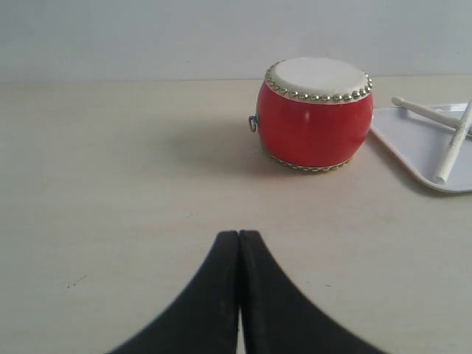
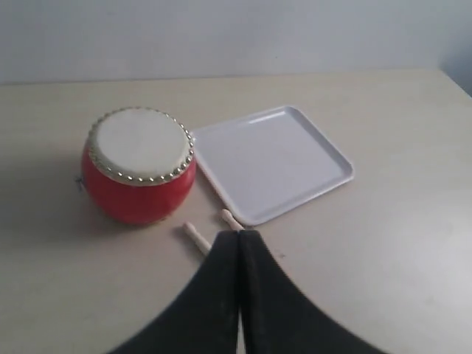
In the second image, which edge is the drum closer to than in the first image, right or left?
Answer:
left
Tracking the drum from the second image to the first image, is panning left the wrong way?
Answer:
yes
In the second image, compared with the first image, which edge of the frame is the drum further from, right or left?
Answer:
right
